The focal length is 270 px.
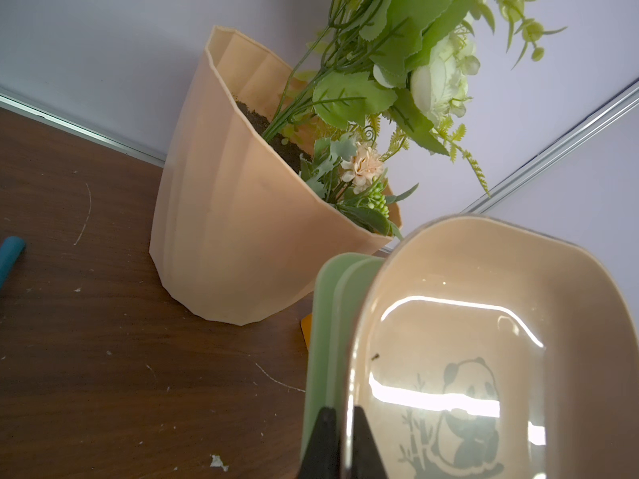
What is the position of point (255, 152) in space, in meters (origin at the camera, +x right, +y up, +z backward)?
(-0.033, 0.042, -0.148)

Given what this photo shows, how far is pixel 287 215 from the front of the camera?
6.42 inches

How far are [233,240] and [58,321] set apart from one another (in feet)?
0.449

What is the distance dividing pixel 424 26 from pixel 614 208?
0.628m

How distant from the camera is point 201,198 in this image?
17.9 centimetres

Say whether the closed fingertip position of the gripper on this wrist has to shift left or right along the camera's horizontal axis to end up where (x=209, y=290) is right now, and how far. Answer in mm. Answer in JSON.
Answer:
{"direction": "left", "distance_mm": 96}

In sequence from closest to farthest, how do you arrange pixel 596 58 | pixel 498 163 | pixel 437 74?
pixel 437 74
pixel 596 58
pixel 498 163

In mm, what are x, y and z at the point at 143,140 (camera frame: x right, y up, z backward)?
(-211, 110, -350)

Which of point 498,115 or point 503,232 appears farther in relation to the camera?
point 498,115

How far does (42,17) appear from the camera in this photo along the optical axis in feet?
0.844

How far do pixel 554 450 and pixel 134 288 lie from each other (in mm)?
309

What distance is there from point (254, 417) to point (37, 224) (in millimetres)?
229

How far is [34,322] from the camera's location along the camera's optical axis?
0.621 ft

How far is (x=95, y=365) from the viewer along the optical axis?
0.194m

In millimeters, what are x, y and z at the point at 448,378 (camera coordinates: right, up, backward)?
(64, -65, -126)

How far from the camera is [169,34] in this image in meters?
0.285

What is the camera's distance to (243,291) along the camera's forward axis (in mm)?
217

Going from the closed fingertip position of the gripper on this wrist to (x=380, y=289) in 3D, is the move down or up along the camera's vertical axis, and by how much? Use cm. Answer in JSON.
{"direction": "up", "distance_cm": 4.1}

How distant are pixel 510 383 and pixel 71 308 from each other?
29.4 centimetres

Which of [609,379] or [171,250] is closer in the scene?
[609,379]

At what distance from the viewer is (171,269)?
232 millimetres

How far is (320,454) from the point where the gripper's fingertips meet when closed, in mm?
26

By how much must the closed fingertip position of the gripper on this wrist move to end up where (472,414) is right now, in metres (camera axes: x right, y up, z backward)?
(0.070, -0.024, -0.032)

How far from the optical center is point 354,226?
0.167 m

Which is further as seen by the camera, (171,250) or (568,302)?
(171,250)

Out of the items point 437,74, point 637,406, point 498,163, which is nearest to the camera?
point 637,406

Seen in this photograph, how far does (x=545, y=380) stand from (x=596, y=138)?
68.4 cm
